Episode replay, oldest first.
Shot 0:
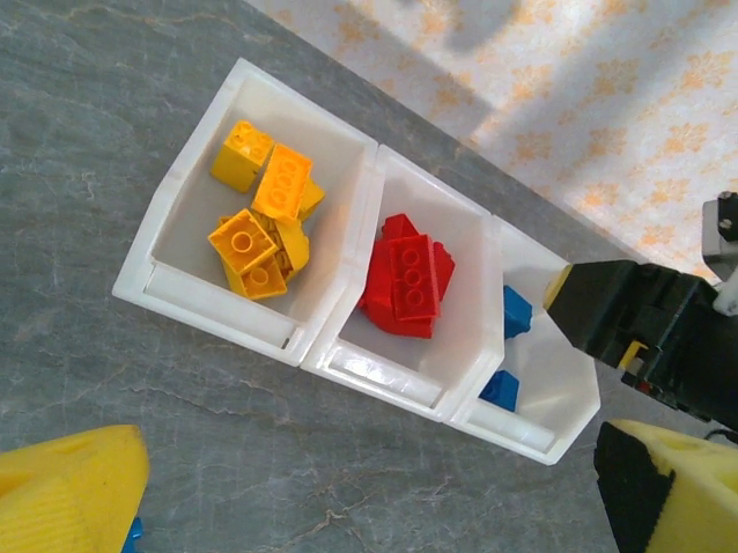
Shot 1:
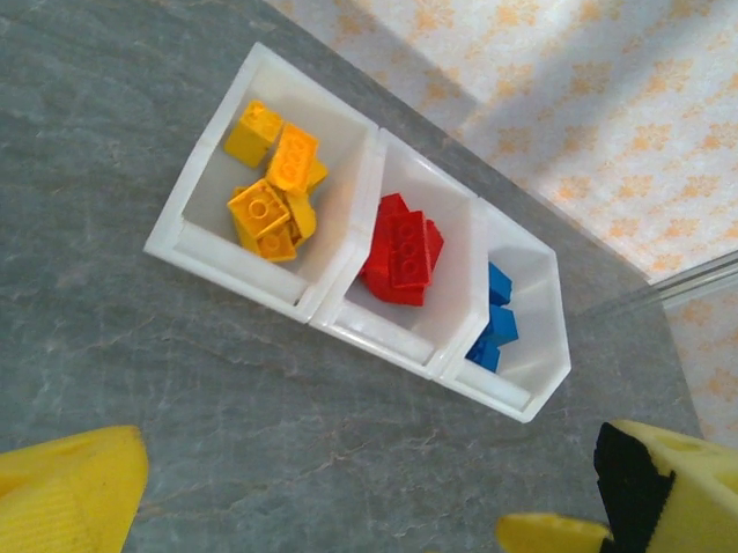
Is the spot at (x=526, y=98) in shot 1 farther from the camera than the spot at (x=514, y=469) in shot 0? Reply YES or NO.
YES

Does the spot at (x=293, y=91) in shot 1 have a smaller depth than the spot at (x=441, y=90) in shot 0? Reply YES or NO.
YES

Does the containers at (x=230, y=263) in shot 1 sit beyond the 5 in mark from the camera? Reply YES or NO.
YES

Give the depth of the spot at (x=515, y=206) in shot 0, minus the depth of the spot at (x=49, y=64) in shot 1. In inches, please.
10.8 in

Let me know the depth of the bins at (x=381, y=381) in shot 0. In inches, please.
12.4 in

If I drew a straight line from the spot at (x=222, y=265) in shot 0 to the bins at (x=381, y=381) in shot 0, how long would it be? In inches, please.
5.5 in

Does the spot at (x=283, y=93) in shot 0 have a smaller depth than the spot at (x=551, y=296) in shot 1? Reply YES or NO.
YES

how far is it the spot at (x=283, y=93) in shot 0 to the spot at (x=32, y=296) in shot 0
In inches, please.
8.2 in

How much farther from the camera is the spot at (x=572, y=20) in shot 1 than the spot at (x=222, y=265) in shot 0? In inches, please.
8.2 in

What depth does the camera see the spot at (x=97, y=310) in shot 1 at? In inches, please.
10.8 in

